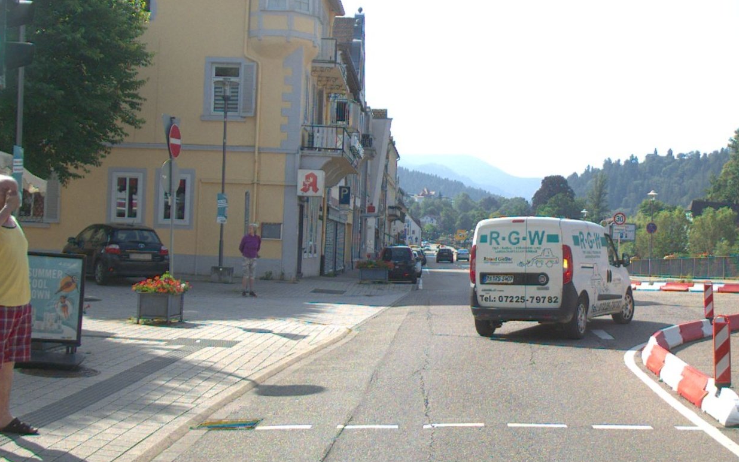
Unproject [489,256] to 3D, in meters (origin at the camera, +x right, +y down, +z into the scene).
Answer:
(1.87, 0.38, 14.99)

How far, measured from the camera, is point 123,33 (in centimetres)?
2660

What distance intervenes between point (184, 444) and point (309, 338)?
7400 millimetres

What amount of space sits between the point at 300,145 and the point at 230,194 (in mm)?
2730

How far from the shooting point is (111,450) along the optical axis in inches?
275

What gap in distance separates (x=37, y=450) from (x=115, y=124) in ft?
79.2

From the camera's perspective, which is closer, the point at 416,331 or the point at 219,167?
the point at 416,331

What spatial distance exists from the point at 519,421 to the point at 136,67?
1056 inches

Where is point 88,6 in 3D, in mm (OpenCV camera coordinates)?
(-7316, -5607, 25967)

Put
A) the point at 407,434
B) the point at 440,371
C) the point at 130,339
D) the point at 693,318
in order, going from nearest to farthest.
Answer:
the point at 407,434 → the point at 440,371 → the point at 130,339 → the point at 693,318

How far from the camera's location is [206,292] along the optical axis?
80.3 feet

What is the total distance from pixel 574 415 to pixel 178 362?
5.09m

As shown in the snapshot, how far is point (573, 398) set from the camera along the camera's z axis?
9.39 meters

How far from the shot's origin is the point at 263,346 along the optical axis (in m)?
13.5

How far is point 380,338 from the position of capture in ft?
49.3

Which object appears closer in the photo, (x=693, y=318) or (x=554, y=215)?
(x=554, y=215)

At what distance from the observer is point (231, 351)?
12759 mm

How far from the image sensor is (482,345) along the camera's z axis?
13.9 meters

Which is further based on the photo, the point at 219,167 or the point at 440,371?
the point at 219,167

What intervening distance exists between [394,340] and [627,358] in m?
3.80

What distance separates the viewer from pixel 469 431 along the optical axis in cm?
769

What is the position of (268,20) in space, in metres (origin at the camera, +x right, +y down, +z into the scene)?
(-3.20, -6.46, 31.38)

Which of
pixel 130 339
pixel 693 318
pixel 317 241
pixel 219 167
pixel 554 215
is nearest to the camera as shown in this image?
pixel 130 339
